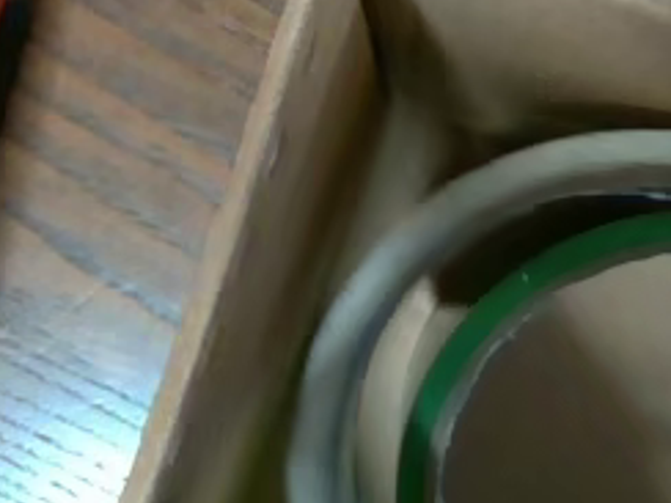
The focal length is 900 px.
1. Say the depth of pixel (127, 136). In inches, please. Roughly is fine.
8 in
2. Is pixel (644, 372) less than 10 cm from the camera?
No
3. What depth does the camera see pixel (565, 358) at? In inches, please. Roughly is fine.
7 in
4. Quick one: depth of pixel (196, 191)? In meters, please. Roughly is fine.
0.19 m
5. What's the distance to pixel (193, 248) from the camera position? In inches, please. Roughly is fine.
7 in
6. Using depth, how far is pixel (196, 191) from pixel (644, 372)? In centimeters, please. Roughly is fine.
10 cm
